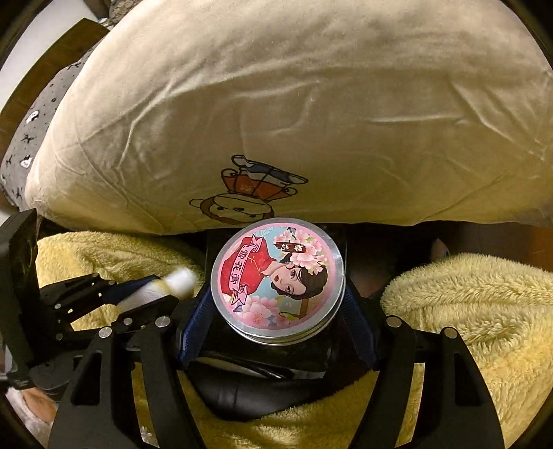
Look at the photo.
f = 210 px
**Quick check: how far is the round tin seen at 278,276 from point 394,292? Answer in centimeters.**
22.6 cm

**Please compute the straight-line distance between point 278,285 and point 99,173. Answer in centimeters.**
16.4 cm

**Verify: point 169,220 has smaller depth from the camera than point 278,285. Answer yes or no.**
No

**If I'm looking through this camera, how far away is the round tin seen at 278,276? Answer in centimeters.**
9.6 cm

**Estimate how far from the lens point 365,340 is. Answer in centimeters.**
7.0 cm

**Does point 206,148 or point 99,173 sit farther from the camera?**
Point 99,173

